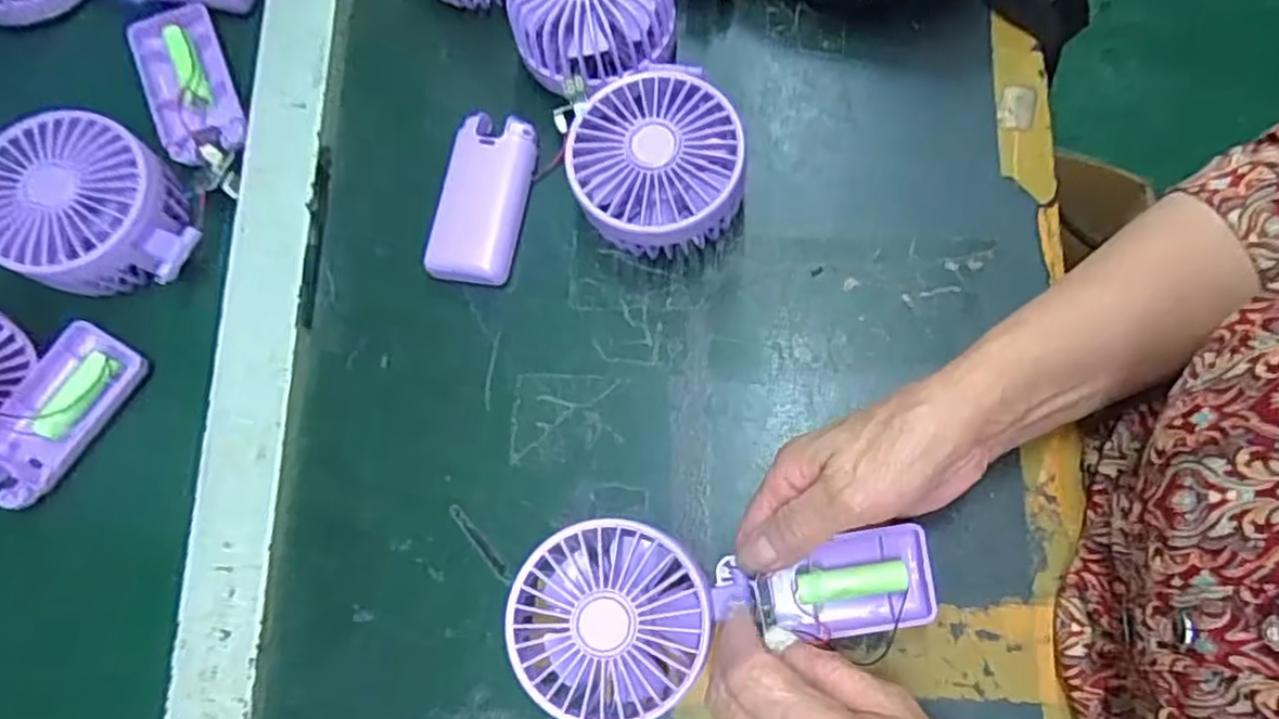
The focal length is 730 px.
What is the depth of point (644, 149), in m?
0.345
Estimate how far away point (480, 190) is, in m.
0.380
